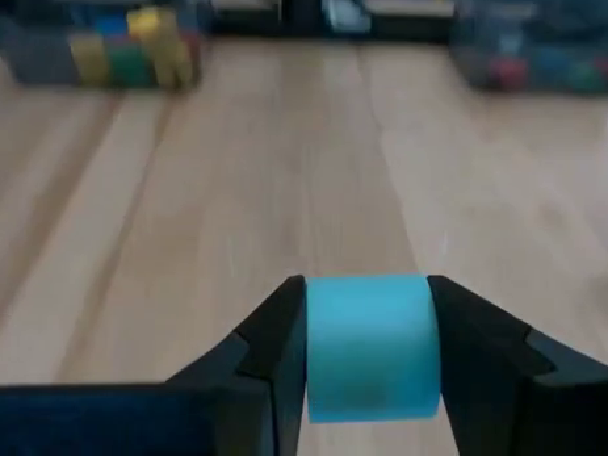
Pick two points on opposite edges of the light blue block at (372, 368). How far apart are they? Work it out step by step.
Actual size ≈ 3.1 cm
Endpoints: (369, 277), (375, 419)
Size in pixels = √((375 − 369)² + (419 − 277)²) = 142 px
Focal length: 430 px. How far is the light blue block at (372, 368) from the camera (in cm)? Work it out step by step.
Depth = focal length × actual size / size in pixels = 430 × 3.1 / 142 = 9.4 cm
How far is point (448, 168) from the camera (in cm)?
35.5
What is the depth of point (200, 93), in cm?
41.9
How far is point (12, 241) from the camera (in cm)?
26.7
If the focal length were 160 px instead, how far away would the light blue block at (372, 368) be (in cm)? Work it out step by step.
Depth = focal length × actual size / size in pixels = 160 × 3.1 / 142 = 3.5 cm
